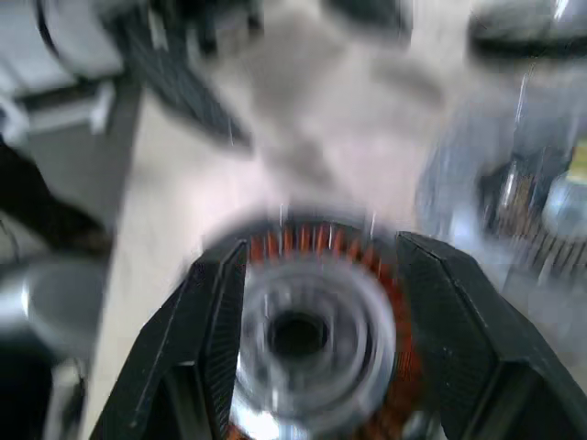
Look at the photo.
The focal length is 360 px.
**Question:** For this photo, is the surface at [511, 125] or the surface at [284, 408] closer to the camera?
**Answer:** The surface at [284, 408]

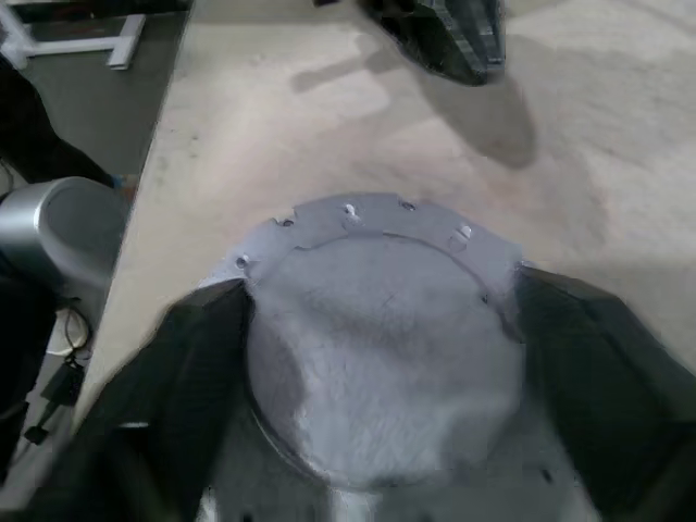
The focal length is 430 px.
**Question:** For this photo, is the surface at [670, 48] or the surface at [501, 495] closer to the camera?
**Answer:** The surface at [501, 495]

